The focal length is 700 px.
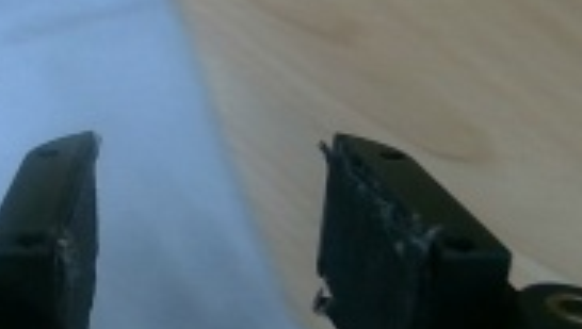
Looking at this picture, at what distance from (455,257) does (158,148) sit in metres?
0.097

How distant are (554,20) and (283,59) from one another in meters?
0.073

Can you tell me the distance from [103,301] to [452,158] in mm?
88

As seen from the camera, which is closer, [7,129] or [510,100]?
[7,129]

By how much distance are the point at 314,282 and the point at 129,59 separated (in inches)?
2.66

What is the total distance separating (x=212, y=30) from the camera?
17.2 cm

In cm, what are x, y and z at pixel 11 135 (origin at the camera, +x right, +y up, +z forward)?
(-6.3, 0.7, 15.0)

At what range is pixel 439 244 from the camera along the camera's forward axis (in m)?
0.075

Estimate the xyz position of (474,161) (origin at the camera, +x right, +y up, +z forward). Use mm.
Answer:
(42, 1, 176)

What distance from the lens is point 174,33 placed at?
0.555 ft

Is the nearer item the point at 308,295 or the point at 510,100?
the point at 308,295

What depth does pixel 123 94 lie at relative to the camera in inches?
6.30

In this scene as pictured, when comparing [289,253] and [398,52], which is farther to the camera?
[398,52]

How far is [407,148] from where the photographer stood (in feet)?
0.568

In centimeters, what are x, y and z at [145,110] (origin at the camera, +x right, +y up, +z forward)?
(-3.4, 1.3, 16.0)

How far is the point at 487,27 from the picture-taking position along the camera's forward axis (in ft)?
0.627

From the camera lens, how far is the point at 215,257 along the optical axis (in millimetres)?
152

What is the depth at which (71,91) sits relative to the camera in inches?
6.20

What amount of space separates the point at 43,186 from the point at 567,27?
0.157 meters

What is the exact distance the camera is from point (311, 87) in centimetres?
17.3

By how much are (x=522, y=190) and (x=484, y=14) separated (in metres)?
0.048
